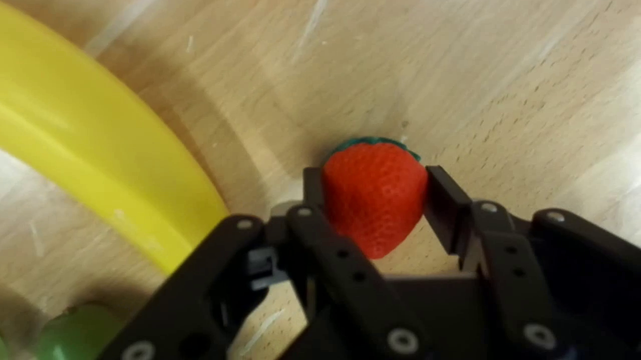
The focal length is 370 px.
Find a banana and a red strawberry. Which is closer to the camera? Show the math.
Banana: pixel (109, 135), depth ≈ 11.9 cm
Red strawberry: pixel (376, 210), depth ≈ 14.4 cm
Comparison: 11.9 < 14.4
Closer: banana
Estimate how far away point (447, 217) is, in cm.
13.9
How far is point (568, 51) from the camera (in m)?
0.176
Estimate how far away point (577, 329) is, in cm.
7.4
